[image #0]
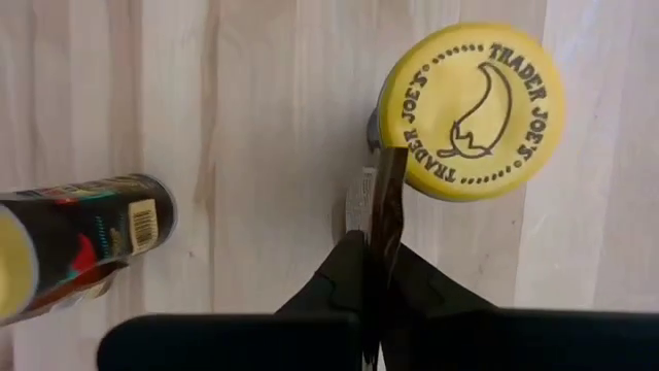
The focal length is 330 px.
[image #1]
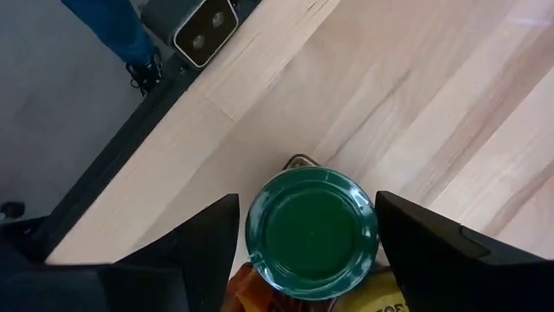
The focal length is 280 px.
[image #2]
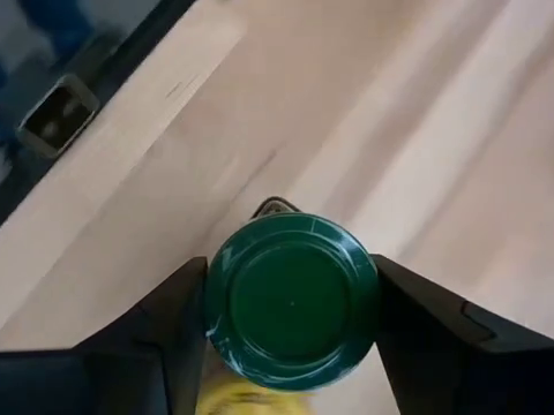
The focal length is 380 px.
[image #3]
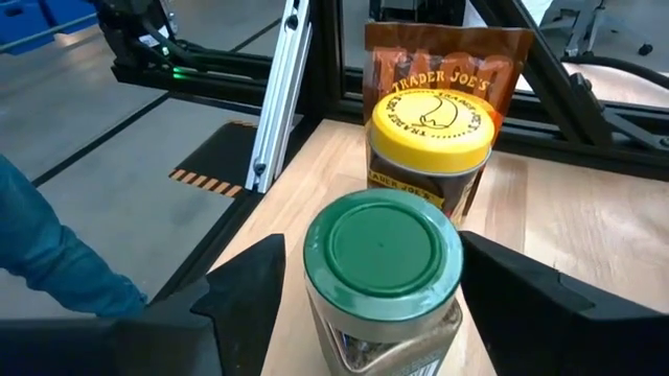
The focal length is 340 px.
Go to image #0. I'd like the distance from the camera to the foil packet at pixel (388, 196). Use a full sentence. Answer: Seen from the camera, the foil packet at pixel (388, 196) lies at a depth of 7.6 cm.
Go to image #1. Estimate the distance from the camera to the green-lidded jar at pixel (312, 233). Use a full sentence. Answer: The camera depth at the green-lidded jar at pixel (312, 233) is 9.0 cm.
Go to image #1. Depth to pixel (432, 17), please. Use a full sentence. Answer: The camera sees pixel (432, 17) at a depth of 19.3 cm.
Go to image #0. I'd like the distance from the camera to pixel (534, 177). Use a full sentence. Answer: Along the camera's viewing axis, pixel (534, 177) is 19.3 cm out.
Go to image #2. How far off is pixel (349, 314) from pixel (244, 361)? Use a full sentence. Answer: distance from pixel (244, 361) to pixel (349, 314) is roughly 2.7 cm
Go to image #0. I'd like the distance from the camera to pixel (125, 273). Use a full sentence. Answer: In camera coordinates, pixel (125, 273) has a depth of 21.5 cm.
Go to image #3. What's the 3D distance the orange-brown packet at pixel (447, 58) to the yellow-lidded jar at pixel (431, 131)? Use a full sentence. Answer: The actual distance between the orange-brown packet at pixel (447, 58) and the yellow-lidded jar at pixel (431, 131) is close to 6.9 cm.
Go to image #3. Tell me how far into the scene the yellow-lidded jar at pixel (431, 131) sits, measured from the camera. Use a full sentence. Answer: Relative to the camera, the yellow-lidded jar at pixel (431, 131) sits at a depth of 12.5 cm.
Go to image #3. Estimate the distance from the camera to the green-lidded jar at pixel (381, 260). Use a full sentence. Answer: The camera sees the green-lidded jar at pixel (381, 260) at a depth of 9.2 cm.
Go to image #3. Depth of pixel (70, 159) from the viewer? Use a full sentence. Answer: Pixel (70, 159) has a depth from the camera of 169.9 cm.
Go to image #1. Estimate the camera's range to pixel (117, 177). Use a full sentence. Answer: Measured from the camera, pixel (117, 177) is 20.2 cm away.
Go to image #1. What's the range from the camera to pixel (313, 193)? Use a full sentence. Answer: Judging by eye, pixel (313, 193) is 9.0 cm from the camera.
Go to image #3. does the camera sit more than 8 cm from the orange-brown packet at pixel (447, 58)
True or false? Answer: True
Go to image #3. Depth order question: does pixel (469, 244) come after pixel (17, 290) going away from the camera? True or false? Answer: False
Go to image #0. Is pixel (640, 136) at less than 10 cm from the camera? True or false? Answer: False
